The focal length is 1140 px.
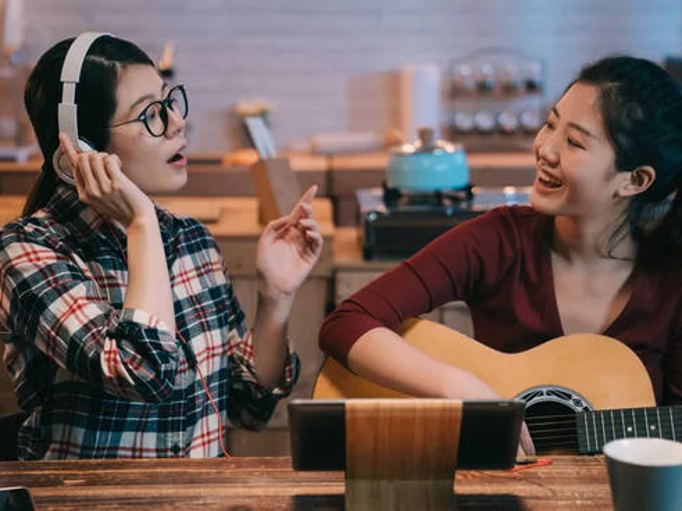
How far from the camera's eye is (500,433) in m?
1.41

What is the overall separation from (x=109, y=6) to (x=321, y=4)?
98 cm

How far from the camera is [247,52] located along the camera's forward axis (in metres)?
5.33

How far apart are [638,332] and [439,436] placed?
2.69 feet

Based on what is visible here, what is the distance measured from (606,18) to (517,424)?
14.3 feet

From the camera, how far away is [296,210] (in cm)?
196

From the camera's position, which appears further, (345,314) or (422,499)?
(345,314)

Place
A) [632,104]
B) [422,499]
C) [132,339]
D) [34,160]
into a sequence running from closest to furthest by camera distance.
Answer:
[422,499], [132,339], [632,104], [34,160]

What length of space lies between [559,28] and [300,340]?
2.69m

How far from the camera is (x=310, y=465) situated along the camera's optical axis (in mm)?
1442

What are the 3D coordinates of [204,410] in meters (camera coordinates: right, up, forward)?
(-0.24, -0.27, 1.98)

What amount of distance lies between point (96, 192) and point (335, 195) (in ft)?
9.62

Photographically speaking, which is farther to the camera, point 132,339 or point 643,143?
point 643,143

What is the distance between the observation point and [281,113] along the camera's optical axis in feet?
17.7

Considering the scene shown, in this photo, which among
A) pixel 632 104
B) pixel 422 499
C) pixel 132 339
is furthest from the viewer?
pixel 632 104

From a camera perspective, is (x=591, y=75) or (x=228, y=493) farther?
(x=591, y=75)

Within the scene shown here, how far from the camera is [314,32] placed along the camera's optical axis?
17.5ft

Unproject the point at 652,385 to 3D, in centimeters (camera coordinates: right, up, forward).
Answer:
(55, -23, 200)

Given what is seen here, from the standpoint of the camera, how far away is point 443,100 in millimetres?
5446

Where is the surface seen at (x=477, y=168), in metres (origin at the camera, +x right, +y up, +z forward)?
(0.55, 0.35, 4.58)

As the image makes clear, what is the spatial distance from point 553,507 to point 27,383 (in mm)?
889

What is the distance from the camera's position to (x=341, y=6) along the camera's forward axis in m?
5.31

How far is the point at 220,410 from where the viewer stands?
6.64ft
